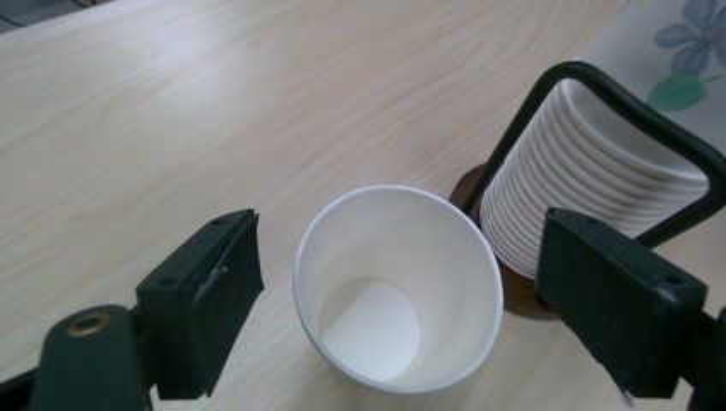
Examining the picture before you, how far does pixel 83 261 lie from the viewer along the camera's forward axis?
195 millimetres

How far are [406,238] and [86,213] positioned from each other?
181mm

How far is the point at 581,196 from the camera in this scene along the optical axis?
0.151 metres

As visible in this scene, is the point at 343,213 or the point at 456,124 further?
the point at 456,124

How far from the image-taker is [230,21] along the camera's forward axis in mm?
313

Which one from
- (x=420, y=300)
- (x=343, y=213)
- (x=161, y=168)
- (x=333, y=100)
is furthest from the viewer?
(x=333, y=100)

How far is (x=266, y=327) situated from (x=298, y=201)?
77 millimetres

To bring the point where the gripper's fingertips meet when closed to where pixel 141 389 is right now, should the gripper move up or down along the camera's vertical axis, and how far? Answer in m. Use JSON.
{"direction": "down", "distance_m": 0.017}

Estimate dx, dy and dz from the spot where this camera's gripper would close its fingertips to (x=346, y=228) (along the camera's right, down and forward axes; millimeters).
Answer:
(-17, 2, 43)

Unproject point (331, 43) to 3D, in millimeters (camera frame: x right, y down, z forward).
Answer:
(-27, -137, 313)

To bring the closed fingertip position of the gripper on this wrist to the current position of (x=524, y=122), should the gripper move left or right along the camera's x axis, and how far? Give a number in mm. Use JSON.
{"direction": "right", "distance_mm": 58}

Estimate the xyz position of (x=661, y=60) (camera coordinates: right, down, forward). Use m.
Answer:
(0.088, -0.043, 0.109)

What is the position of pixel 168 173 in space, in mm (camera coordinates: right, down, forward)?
(-120, -20, 228)

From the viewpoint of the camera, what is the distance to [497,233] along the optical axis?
208mm

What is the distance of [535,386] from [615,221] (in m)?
0.095

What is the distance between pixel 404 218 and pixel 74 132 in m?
0.223

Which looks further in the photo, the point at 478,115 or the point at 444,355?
the point at 478,115

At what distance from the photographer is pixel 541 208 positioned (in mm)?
171

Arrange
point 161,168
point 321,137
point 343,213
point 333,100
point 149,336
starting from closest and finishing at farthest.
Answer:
1. point 149,336
2. point 343,213
3. point 161,168
4. point 321,137
5. point 333,100

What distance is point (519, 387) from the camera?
18.9 cm

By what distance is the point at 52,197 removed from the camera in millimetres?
211

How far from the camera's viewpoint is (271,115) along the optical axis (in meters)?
0.263

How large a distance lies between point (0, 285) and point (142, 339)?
0.614 ft

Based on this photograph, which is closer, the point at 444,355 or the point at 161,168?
the point at 444,355

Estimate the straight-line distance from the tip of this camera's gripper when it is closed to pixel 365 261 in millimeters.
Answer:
81

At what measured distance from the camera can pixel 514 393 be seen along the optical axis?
18.7 centimetres

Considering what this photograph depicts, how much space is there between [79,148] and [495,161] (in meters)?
0.247
